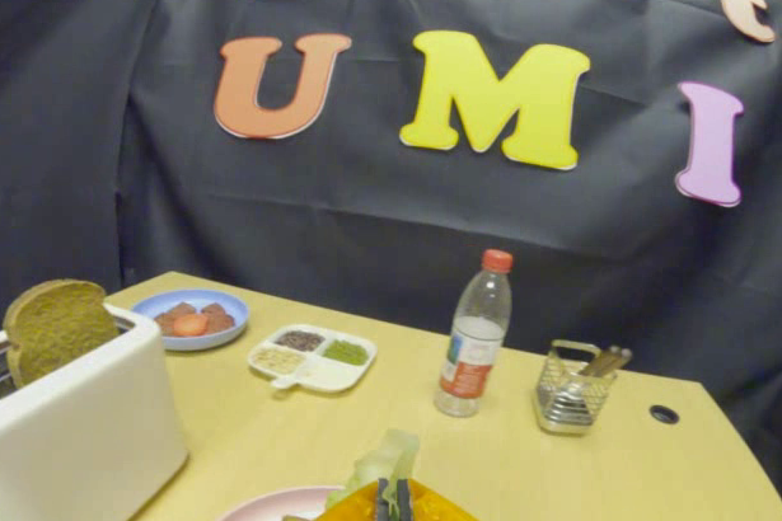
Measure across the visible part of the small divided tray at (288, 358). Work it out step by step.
Physical size ~ 17.5 cm
Opposite edges: (249, 354), (373, 361)
Apparent size = sqrt((373 - 249)**2 + (361 - 354)**2) = 124 px
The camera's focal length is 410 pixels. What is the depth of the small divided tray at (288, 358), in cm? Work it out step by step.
Depth = focal length * physical size / apparent size = 410 * 17.5 / 124 = 57.9 cm
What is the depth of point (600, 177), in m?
0.704
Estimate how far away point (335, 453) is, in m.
0.390
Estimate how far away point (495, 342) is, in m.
0.457
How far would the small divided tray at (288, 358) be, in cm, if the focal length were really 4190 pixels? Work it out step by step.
Depth = focal length * physical size / apparent size = 4190 * 17.5 / 124 = 591.3 cm
